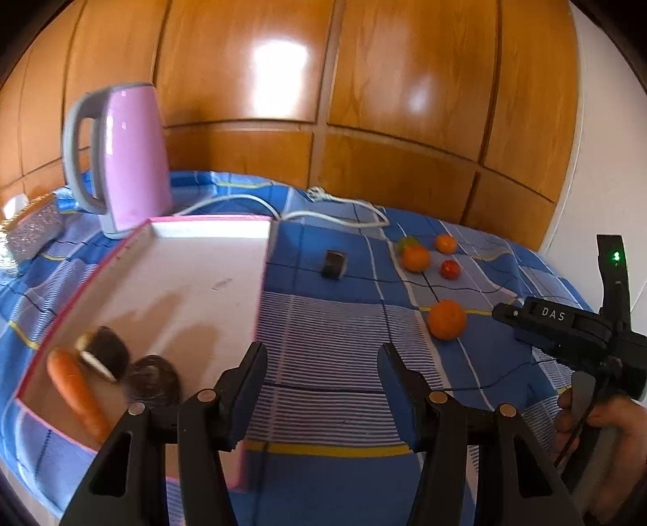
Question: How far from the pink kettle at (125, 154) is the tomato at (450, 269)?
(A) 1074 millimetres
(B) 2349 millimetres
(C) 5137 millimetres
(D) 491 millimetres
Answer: (D) 491 millimetres

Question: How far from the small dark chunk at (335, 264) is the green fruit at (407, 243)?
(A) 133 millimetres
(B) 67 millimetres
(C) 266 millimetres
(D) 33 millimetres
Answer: (A) 133 millimetres

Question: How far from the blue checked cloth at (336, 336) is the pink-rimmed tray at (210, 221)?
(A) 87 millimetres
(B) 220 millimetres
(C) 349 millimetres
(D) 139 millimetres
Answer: (B) 220 millimetres

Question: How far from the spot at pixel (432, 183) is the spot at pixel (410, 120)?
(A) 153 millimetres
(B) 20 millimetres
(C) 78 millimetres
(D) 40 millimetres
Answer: (A) 153 millimetres

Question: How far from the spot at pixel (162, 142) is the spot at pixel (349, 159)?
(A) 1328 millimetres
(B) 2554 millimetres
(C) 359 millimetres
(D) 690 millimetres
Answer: (C) 359 millimetres

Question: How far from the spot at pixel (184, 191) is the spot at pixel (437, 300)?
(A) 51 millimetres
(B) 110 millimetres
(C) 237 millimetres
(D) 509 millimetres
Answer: (D) 509 millimetres

